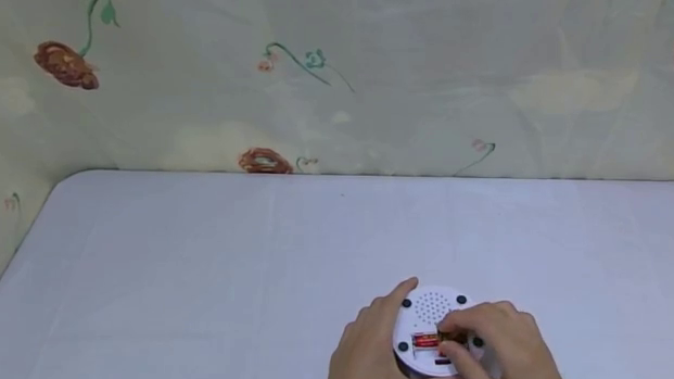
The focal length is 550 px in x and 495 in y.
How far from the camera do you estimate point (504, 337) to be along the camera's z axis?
0.438 meters

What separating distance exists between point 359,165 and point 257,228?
14.4 cm

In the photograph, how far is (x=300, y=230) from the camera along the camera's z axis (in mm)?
639

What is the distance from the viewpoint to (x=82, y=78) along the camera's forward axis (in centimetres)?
57.5

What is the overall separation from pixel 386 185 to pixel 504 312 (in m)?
0.253

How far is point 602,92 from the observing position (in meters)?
0.537

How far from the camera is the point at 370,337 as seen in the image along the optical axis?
499 millimetres

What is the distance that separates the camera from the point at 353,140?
0.636m

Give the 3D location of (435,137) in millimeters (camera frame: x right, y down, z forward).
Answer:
(109, -64, 608)

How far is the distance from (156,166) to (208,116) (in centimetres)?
13.0

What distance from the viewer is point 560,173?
25.79 inches

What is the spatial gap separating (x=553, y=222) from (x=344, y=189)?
24.5 cm

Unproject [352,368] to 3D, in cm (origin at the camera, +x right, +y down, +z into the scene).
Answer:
(1.4, 16.7, 48.6)

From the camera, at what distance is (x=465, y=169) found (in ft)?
2.156

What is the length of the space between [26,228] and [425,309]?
1.505 feet

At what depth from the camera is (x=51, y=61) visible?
0.557 m

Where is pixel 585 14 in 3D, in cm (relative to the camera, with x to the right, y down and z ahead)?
(21.8, -17.0, 46.2)
